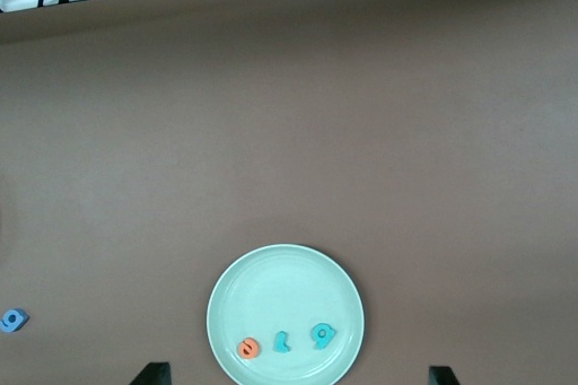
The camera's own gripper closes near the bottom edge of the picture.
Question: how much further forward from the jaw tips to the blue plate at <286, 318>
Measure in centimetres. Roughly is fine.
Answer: Approx. 40 cm.

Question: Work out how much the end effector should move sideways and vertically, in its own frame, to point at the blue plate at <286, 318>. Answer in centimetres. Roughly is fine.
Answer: Left 5 cm and down 12 cm.

